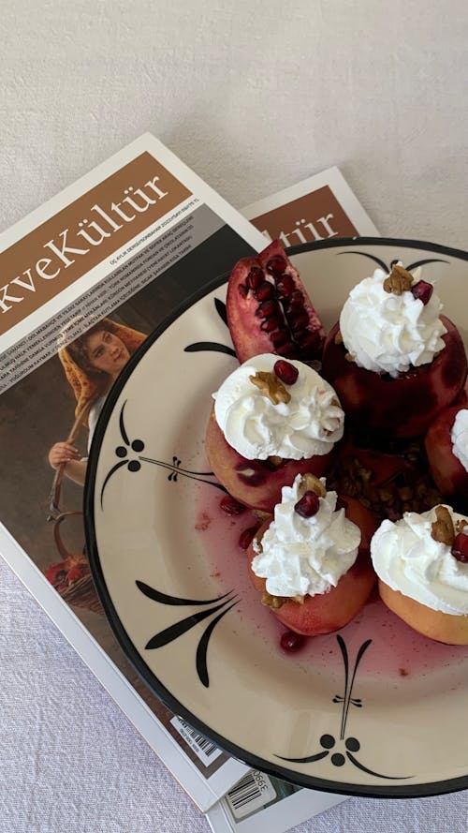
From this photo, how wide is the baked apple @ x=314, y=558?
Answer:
roughly 0.073 m
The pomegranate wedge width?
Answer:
roughly 0.043 m
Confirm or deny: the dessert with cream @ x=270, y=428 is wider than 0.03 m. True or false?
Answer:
true
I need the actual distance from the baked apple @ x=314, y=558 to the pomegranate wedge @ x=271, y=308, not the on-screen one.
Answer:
roughly 0.131 m
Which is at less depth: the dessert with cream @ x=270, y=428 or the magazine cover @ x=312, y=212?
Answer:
the dessert with cream
